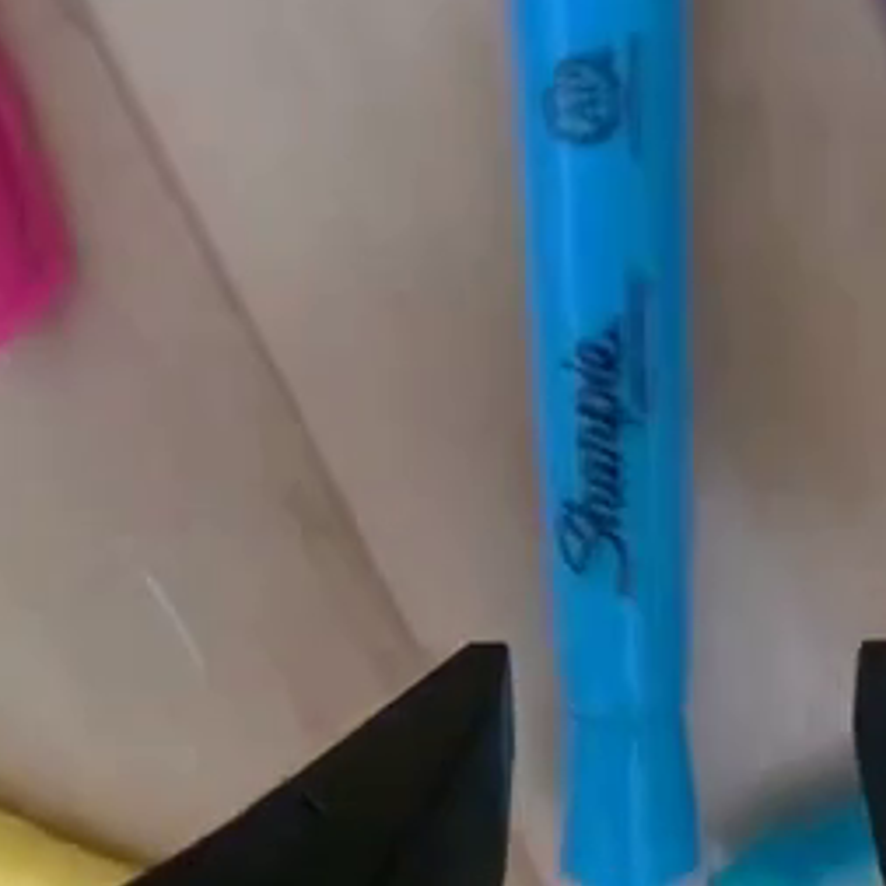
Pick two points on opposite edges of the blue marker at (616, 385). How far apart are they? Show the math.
Physical span ≈ 1.6 cm
Edge pixels: (537, 388), (688, 383)
Span in the image = √((688 − 537)² + (388 − 383)²) = 151 px
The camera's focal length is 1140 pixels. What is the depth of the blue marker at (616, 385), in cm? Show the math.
Distance = focal length × physical span / span in the image = 1140 × 1.6 / 151 = 12.1 cm
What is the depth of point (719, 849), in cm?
15.7
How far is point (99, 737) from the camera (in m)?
0.149
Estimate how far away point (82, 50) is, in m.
0.123
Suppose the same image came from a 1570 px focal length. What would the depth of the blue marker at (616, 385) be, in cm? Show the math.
Distance = focal length × physical span / span in the image = 1570 × 1.6 / 151 = 16.6 cm
